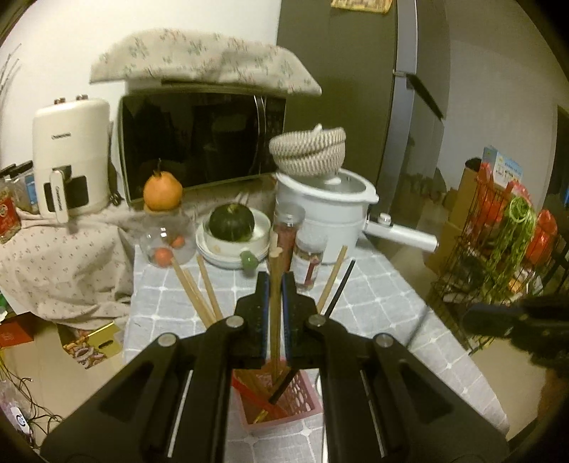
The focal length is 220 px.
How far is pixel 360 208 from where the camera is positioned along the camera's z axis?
0.42m

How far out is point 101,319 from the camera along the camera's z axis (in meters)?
0.42

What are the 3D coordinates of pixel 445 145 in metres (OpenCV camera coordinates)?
(2.094, -0.964, 1.953)

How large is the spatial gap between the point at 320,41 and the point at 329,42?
0.04 metres

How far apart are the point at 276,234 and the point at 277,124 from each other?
0.35m

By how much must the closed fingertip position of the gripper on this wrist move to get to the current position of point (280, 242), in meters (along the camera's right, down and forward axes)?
(0.011, -0.001, 0.276)

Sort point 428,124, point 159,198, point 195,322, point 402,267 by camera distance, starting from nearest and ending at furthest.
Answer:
point 195,322 → point 159,198 → point 428,124 → point 402,267

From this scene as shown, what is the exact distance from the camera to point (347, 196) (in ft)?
1.31

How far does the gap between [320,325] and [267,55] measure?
0.59 m

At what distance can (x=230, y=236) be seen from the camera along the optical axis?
0.43 metres

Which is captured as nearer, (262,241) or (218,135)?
(262,241)

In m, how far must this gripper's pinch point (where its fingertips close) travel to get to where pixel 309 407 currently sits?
0.15

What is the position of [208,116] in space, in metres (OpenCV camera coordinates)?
(-0.153, -0.247, 0.445)

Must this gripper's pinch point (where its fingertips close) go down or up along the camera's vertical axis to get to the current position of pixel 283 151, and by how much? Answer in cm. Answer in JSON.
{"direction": "up", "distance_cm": 17.9}

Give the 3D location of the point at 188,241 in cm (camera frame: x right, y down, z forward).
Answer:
(-19.1, 3.8, 45.6)

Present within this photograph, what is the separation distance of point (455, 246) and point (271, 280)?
68.9 cm

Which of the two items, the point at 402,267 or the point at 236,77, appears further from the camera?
the point at 402,267

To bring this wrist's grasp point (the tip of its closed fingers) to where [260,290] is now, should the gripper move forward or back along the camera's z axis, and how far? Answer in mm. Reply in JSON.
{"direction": "back", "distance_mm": 24}

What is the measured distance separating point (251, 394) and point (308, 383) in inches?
2.24

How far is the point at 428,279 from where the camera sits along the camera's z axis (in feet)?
3.03

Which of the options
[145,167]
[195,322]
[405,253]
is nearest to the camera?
[195,322]

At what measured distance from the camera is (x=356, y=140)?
622 millimetres

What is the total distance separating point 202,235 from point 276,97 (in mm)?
416

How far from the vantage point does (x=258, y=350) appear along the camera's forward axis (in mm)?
70

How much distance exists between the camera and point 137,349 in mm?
248

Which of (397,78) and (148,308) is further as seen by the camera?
(397,78)

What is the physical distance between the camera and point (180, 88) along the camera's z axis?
1.215 feet
